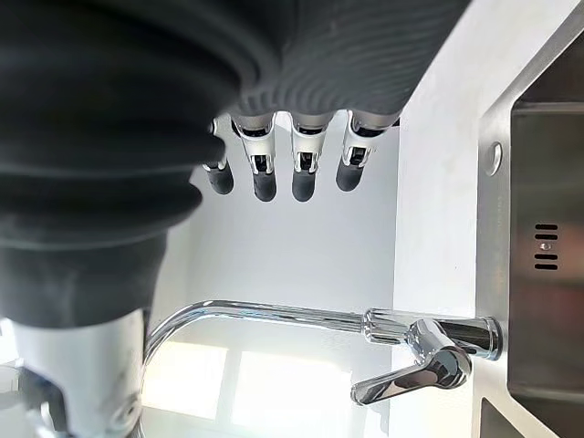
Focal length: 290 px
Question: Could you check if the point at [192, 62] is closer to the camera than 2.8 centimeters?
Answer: nope

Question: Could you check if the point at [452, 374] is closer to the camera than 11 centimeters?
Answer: nope

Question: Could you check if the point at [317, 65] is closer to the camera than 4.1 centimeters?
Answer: nope

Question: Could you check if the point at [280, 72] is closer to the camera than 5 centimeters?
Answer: nope

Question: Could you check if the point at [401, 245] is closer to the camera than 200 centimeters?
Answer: yep

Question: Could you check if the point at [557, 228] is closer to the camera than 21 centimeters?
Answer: nope

